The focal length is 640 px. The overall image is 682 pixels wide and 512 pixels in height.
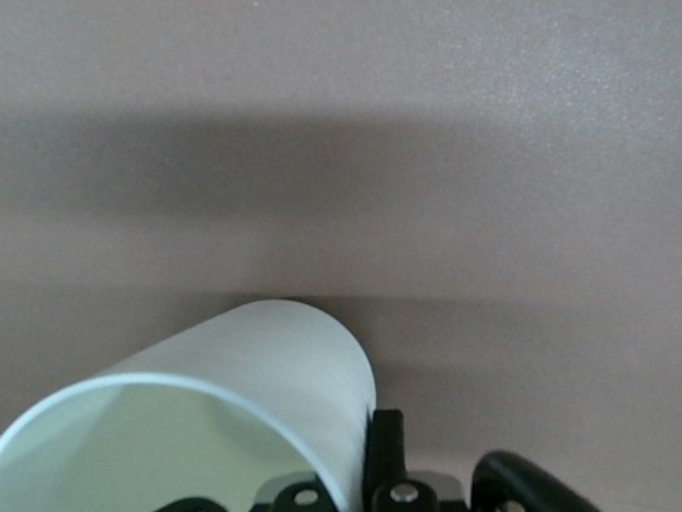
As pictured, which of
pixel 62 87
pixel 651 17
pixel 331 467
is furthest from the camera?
pixel 62 87

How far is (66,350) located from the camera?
0.666ft

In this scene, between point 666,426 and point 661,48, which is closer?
point 661,48

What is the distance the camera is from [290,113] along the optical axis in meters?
0.181

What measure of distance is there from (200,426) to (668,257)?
14.8cm

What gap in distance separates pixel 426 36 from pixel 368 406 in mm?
103

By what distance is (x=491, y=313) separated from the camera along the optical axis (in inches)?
7.40

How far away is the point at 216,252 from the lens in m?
0.192

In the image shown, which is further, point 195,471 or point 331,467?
point 195,471

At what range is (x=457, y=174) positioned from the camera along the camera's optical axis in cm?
18.0

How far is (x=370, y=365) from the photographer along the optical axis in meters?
0.195

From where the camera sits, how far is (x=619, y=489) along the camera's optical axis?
0.196 meters

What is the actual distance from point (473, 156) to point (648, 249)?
0.059m

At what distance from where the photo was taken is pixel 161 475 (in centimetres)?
18.3

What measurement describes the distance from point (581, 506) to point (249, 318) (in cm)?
9.8

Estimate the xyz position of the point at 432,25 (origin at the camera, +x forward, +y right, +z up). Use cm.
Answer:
(17.2, 2.6, 6.5)

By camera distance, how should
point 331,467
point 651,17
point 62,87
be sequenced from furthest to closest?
1. point 62,87
2. point 651,17
3. point 331,467

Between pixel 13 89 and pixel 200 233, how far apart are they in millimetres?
66

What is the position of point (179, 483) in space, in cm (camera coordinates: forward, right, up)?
(18.5, -4.4, -6.3)

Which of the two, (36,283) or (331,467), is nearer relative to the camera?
(331,467)

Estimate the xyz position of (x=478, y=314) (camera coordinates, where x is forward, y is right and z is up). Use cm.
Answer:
(18.9, 4.1, -1.8)

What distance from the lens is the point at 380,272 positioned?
0.619 ft
